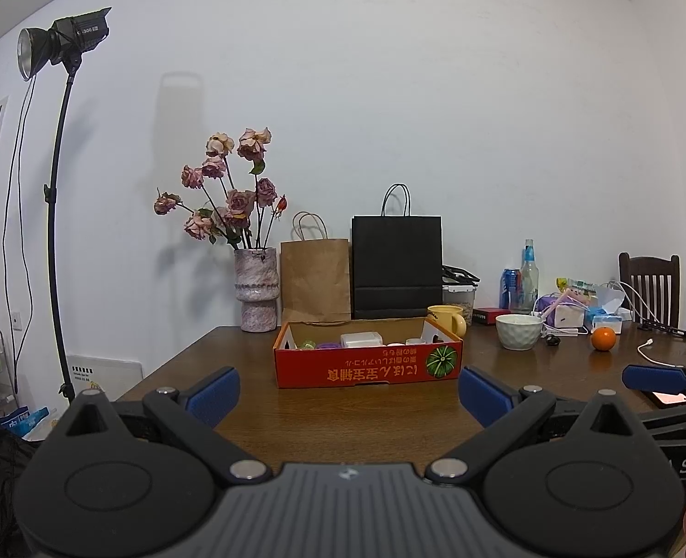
* **measured distance the surface at (437, 280) to the surface at (225, 472):** 939 millimetres
* **viewer distance to the surface at (179, 147):** 1025 millimetres
* **the surface at (182, 206) / the surface at (214, 357) distance:** 575 millimetres
* **closer: the surface at (371, 86) or the surface at (214, 357):** The surface at (214, 357)
